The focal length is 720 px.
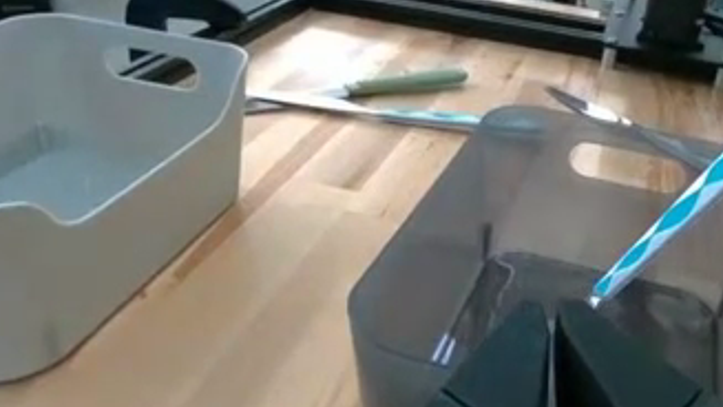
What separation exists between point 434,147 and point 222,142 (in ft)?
0.53

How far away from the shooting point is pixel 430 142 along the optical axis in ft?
1.62

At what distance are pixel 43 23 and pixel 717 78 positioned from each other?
52.3cm

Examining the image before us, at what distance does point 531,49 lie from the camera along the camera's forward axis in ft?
2.22

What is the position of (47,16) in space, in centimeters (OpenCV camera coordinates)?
(-17.1, -10.4, 43.3)

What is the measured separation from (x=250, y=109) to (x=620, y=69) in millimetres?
338

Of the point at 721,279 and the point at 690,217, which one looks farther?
the point at 721,279

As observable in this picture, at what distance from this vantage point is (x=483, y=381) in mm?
74

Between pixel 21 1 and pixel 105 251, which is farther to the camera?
pixel 21 1

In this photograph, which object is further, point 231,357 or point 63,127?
point 63,127

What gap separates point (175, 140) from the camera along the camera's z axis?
0.43 meters

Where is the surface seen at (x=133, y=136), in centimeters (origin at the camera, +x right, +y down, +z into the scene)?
(-12.9, -3.9, 44.4)

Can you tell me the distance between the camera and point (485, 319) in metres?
0.33

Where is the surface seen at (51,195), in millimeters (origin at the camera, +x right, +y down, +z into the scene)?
(-165, -4, 423)

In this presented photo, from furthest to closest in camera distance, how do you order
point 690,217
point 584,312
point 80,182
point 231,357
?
1. point 80,182
2. point 231,357
3. point 690,217
4. point 584,312

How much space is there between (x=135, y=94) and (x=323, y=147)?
4.61 inches

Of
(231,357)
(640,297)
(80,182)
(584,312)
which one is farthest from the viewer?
(80,182)

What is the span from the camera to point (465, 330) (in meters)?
0.32

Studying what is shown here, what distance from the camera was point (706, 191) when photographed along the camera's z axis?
284mm

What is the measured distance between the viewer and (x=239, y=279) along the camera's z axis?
14.20 inches

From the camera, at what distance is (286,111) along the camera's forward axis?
0.53 meters

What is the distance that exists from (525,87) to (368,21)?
20.6 centimetres

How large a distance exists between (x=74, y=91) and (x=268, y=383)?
0.24 meters
